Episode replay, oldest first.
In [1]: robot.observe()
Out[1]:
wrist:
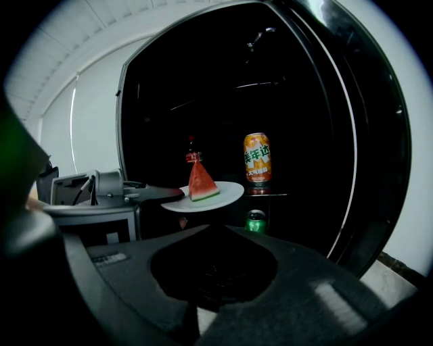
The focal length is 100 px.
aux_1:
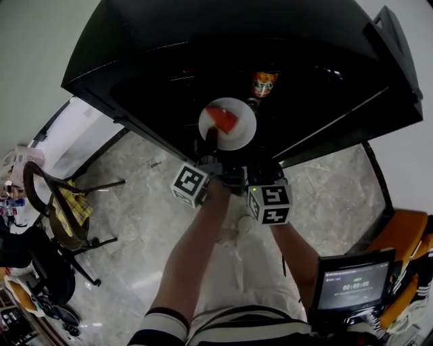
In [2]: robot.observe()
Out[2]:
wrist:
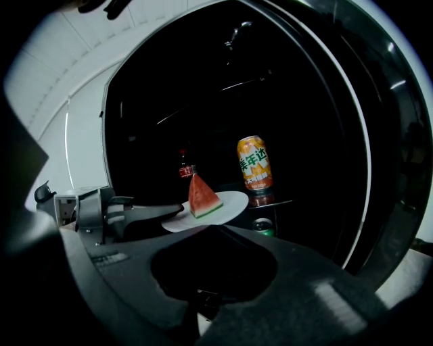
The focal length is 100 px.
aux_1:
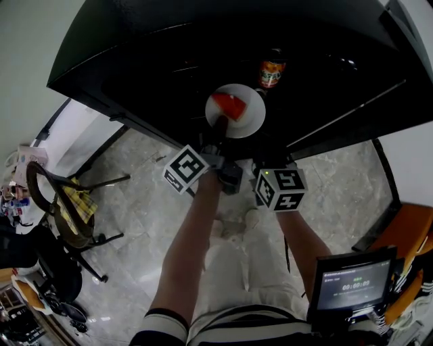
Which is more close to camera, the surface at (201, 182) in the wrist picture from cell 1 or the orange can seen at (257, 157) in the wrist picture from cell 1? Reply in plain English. The surface at (201, 182) in the wrist picture from cell 1 and the orange can seen at (257, 157) in the wrist picture from cell 1 differ in depth, and the closer of them is the surface at (201, 182) in the wrist picture from cell 1.
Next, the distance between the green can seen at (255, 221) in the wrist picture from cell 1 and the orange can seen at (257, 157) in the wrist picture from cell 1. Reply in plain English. Taking depth into account, the green can seen at (255, 221) in the wrist picture from cell 1 and the orange can seen at (257, 157) in the wrist picture from cell 1 are 164 mm apart.
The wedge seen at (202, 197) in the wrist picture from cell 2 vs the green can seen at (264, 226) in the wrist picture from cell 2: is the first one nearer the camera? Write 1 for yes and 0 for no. 1
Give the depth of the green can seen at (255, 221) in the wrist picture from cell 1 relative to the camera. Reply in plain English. The camera sees the green can seen at (255, 221) in the wrist picture from cell 1 at a depth of 243 mm.
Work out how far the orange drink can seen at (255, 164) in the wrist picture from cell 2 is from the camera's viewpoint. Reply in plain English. The distance between the camera and the orange drink can seen at (255, 164) in the wrist picture from cell 2 comes out to 191 mm.
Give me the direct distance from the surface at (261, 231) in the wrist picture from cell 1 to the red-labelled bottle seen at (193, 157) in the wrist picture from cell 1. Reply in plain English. A string stretched from the surface at (261, 231) in the wrist picture from cell 1 to the red-labelled bottle seen at (193, 157) in the wrist picture from cell 1 would measure 293 mm.
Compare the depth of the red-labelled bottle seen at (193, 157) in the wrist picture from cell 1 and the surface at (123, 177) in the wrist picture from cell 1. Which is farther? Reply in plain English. Comparing the surface at (123, 177) in the wrist picture from cell 1 and the red-labelled bottle seen at (193, 157) in the wrist picture from cell 1, the more distant object is the red-labelled bottle seen at (193, 157) in the wrist picture from cell 1.
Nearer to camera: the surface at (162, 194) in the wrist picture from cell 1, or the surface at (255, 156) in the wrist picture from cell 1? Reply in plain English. Depth-wise, of the surface at (162, 194) in the wrist picture from cell 1 and the surface at (255, 156) in the wrist picture from cell 1, the nearer is the surface at (162, 194) in the wrist picture from cell 1.
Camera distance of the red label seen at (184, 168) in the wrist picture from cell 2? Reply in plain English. The photo places the red label seen at (184, 168) in the wrist picture from cell 2 at a depth of 297 mm.
